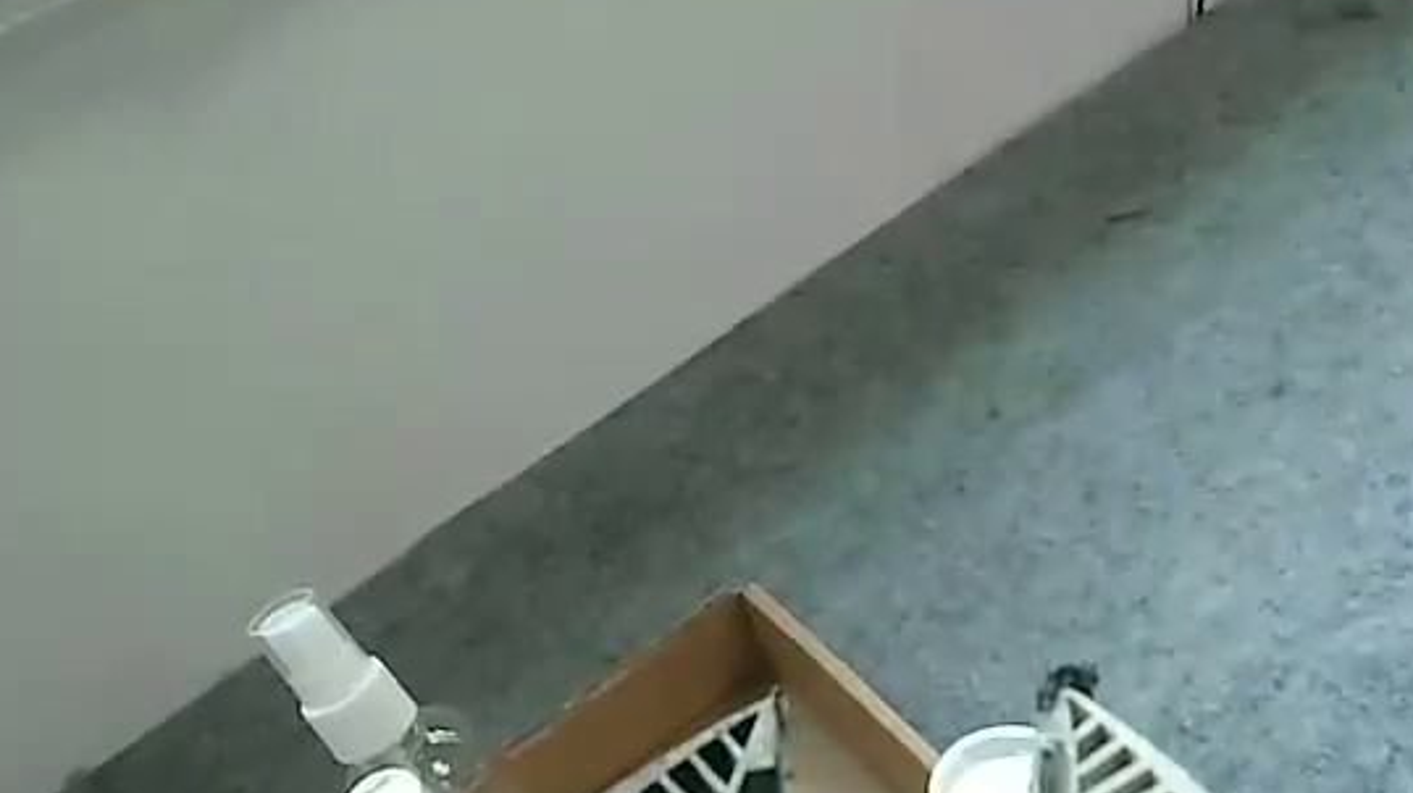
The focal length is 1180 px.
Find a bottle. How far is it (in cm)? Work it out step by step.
Pixel: (358, 710)
Endpoints: (327, 745), (387, 673)
Apparent span = sqrt((387 - 327)^2 + (745 - 673)^2) = 94 px
True span: about 2.2 cm
Distance from the camera = focal length * true span / apparent span = 1180 * 2.2 / 94 = 27.6 cm
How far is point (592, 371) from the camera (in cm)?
51.8
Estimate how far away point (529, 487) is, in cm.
51.2
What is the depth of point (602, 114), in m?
0.459
